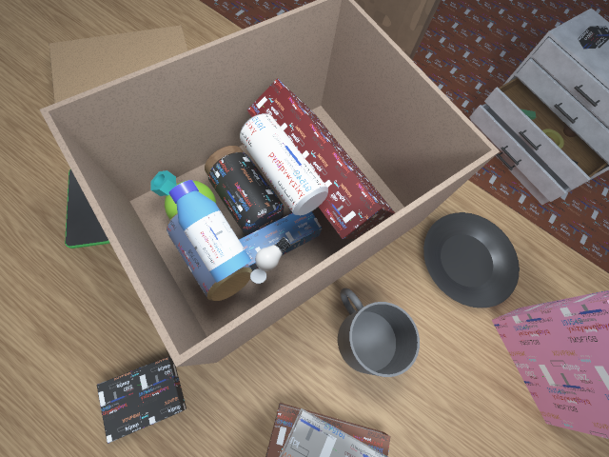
- Pick the nearer of the bulb at (271, 255) and the point at (566, 294).
- the bulb at (271, 255)
- Range to the nut at (166, 185)?
- approximately 48.3 centimetres
- What's the depth to the box at (140, 398)?
- approximately 43.4 centimetres
- Does the jar at (243, 188) fall at a range of less than 20 centimetres from the camera?
- nope
- Of the two, the point at (149, 200) and the point at (295, 165), which one is farther back?
- the point at (149, 200)
- Let me know the depth of the point at (551, 413).
- approximately 47.7 centimetres
- What is the depth value of the point at (29, 166)?
- approximately 56.1 centimetres
